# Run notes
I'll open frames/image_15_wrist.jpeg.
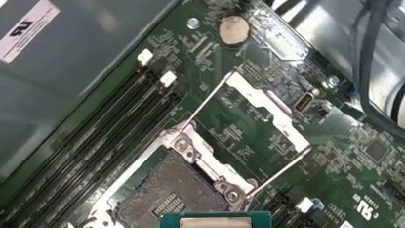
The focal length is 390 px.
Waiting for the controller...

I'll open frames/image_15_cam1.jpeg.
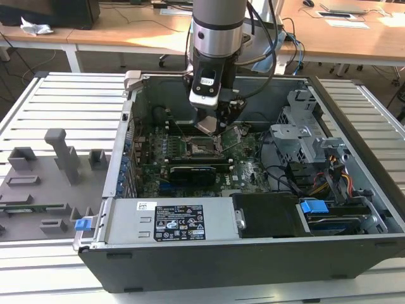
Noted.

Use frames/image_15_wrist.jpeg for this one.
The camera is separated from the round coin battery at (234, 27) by 25.6 centimeters.
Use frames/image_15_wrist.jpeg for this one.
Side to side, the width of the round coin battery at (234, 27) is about 2.1 centimeters.
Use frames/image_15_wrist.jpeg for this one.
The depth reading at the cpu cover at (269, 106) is 25.7 centimeters.
